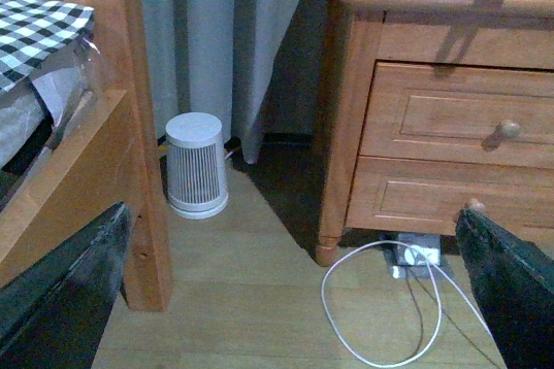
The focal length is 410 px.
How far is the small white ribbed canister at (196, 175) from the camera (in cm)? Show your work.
Actual size ≈ 22.2 cm
Edge pixels: (194, 112), (198, 218)
Size in the image = √((198 − 194)² + (218 − 112)²) = 106 px
Depth = focal length × actual size / size in the image = 410 × 22.2 / 106 = 85.9 cm
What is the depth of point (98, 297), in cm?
8.5
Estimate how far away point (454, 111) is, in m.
0.56
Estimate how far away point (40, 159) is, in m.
0.33
